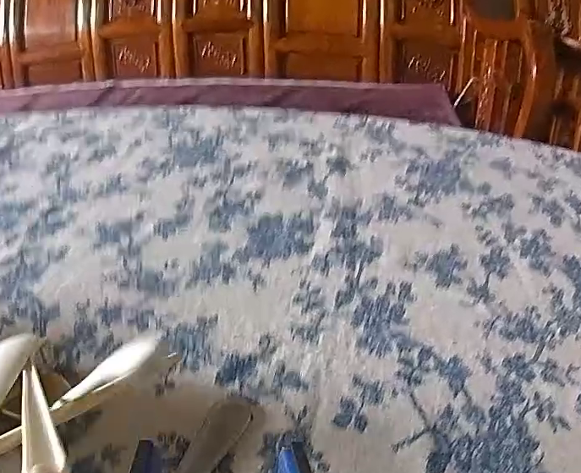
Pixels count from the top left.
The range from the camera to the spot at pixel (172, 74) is 122.7 centimeters.
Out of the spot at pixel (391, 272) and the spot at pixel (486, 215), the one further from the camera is the spot at pixel (486, 215).
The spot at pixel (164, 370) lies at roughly 24.5 centimeters from the camera.
